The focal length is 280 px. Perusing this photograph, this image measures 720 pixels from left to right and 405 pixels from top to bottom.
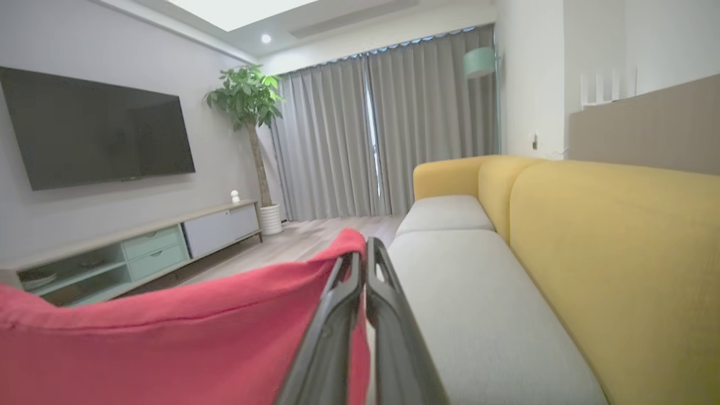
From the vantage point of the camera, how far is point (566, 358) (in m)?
0.554

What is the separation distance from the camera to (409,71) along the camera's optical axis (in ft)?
10.683

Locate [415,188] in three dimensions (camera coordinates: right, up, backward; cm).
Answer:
(55.2, 37.4, -276.9)

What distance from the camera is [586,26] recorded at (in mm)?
1276

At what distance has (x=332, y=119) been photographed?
364.8 centimetres

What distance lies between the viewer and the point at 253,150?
325.8 centimetres

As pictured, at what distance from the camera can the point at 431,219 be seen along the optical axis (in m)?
1.758

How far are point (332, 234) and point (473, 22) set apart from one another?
278.1 cm

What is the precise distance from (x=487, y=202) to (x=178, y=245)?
2.329 meters

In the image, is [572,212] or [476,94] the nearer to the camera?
[572,212]

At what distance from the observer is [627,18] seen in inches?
48.01

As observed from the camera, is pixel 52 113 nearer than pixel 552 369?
No

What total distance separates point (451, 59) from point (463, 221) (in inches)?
95.34

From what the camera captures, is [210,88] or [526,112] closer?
[526,112]

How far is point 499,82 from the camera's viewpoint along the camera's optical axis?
9.499ft

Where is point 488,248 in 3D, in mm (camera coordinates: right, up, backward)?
(534, -95, -1155)

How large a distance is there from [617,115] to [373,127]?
2.809 m

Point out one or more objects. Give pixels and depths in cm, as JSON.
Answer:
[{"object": "yellow backrest", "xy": [619, 253], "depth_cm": 49.4}]
